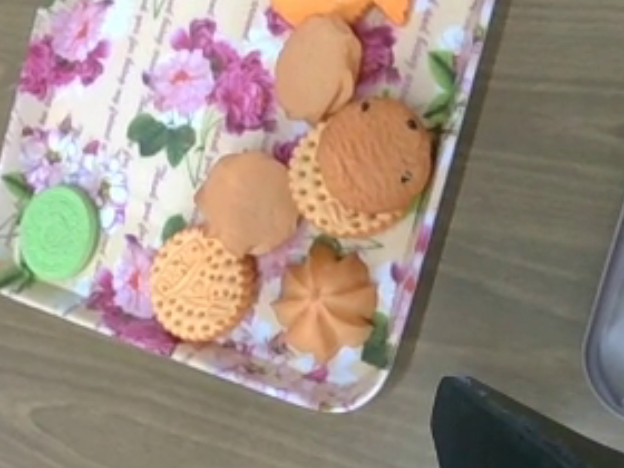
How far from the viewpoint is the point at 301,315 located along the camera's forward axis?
0.338 meters

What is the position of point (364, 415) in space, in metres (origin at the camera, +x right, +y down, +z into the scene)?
(0.019, 0.070, 0.338)

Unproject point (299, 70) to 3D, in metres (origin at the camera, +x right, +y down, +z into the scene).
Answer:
(-0.005, -0.063, 0.340)

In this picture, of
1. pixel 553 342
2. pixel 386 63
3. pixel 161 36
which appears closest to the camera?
pixel 553 342

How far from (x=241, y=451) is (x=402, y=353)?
0.080 meters

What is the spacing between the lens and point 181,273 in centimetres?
36.1

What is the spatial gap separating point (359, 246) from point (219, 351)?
7.4cm

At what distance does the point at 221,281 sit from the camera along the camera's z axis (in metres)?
0.353

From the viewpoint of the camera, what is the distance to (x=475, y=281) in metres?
0.326

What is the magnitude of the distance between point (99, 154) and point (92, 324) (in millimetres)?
79

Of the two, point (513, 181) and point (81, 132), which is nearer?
point (513, 181)

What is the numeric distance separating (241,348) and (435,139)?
0.115m

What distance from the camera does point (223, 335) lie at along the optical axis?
35.9 cm

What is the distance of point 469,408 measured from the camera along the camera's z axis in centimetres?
13.4

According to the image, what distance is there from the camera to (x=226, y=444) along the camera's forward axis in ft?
1.183

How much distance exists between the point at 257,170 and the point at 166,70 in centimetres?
7.8

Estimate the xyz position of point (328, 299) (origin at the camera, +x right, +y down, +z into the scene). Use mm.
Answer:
(6, 25, 334)

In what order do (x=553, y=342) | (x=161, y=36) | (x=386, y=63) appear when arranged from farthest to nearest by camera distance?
(x=161, y=36), (x=386, y=63), (x=553, y=342)

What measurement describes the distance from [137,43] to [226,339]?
0.141m

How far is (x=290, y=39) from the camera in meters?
0.343

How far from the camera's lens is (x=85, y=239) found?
38.7 centimetres

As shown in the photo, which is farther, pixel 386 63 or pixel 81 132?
pixel 81 132
